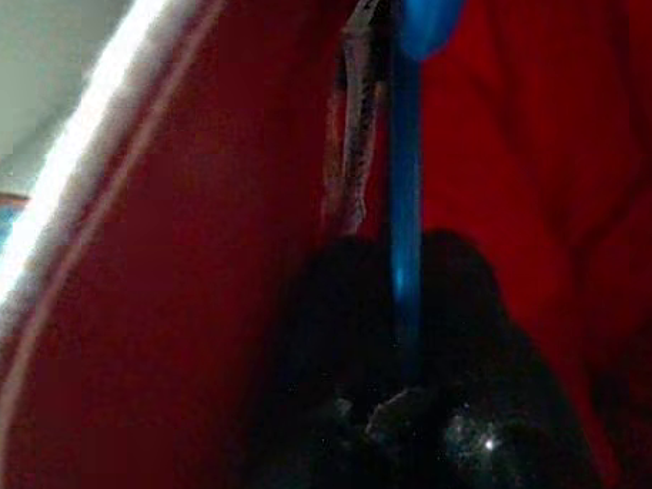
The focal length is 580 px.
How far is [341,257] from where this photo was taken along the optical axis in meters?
0.077

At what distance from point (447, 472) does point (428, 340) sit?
0.046ft

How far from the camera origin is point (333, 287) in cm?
7.1

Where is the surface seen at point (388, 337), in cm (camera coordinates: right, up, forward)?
(0.7, -1.1, 6.7)

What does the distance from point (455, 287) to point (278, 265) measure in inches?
0.92

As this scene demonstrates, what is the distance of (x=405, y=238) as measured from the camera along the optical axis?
7.2cm

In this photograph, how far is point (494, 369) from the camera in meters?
0.062

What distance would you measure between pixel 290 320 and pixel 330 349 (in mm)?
14

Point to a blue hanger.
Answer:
(408, 94)

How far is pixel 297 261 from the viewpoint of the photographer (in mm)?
84

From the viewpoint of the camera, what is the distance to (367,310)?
0.068 m

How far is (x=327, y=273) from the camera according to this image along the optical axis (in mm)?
74

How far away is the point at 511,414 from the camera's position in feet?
0.191

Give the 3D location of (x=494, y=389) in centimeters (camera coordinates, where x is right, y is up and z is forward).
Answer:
(1.8, -1.5, 6.0)
